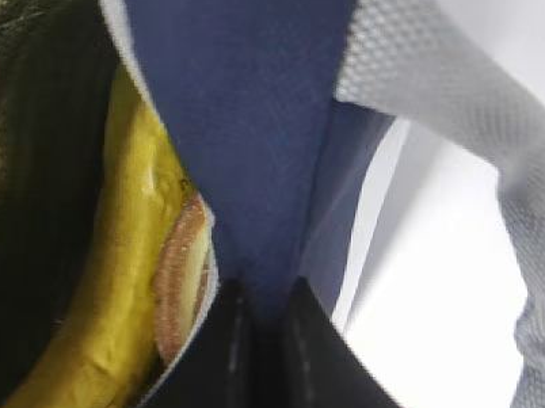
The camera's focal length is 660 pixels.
<question>Find the distance between pixel [307, 376] and the camera. No need to be exact.</question>
<answer>9 cm from the camera.</answer>
<question>Identify whichever of pixel [540, 39] and pixel [319, 340] lies farther from the camera.</question>
<answer>Pixel [540, 39] lies farther out.</answer>
<question>Quick one: depth of pixel [434, 259]? No need to be exact.</question>
<answer>Close to 37 cm.</answer>
<question>Depth of pixel [477, 225] from the viewer? No need to be exact.</question>
<answer>Its depth is about 37 cm.</answer>
<question>i need the depth for pixel [460, 302]
No need to be exact.</question>
<answer>About 37 cm.</answer>
<question>Report the depth value at pixel [407, 281]. No need to be exact.</question>
<answer>I'd estimate 37 cm.</answer>
